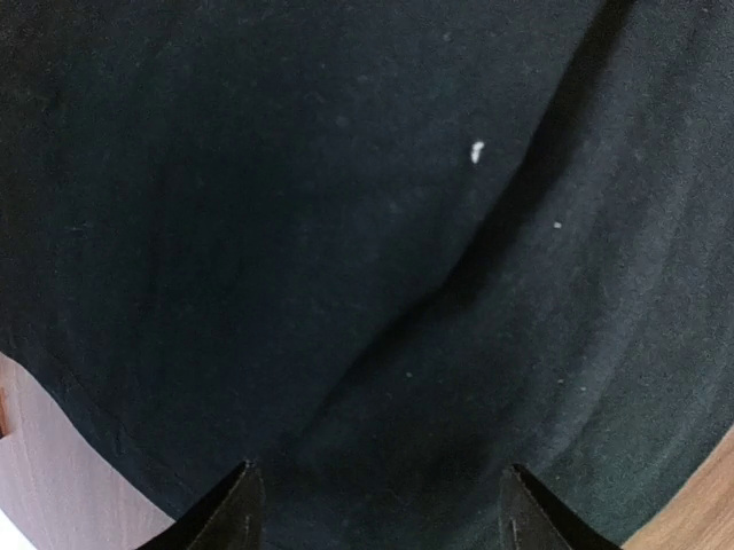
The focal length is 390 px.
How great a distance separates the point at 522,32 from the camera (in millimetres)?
80

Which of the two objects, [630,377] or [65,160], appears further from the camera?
[65,160]

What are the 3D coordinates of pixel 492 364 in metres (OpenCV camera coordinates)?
(0.031, 0.021, 0.098)

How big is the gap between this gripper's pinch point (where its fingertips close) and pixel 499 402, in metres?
0.039

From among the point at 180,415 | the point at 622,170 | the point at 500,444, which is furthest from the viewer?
the point at 180,415

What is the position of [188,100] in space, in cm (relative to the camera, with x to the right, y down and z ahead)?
(-5.8, -5.7, 10.0)

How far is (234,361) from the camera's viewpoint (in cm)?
11.3

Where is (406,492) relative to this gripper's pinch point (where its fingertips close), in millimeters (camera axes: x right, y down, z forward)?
(8, 13, 19)

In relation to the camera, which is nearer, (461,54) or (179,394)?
(461,54)

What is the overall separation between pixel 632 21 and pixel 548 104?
0.131 ft

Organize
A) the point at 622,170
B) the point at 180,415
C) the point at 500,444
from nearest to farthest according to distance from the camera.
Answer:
the point at 622,170
the point at 500,444
the point at 180,415

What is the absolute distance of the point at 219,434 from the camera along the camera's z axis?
121mm

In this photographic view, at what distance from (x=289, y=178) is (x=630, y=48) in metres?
0.100

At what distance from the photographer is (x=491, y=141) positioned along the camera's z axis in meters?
0.088

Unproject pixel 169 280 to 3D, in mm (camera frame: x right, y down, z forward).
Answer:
(-67, -2, 112)

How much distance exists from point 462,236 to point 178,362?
100 mm

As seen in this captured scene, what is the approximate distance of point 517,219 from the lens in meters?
0.090

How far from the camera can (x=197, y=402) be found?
0.120m

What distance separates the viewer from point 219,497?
71mm

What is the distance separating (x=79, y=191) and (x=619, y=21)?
0.616ft

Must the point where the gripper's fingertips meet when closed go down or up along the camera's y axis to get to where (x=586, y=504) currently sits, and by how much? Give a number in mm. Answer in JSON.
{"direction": "down", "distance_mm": 21}

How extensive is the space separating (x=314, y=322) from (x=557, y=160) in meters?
0.077

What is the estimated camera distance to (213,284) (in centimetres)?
10.9

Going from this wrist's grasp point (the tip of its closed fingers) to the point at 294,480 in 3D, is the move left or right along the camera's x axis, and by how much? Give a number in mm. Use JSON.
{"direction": "left", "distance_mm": 29}

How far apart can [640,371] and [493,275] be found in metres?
0.055

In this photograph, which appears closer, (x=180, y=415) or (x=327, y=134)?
(x=327, y=134)

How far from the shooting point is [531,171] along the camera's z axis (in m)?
0.087
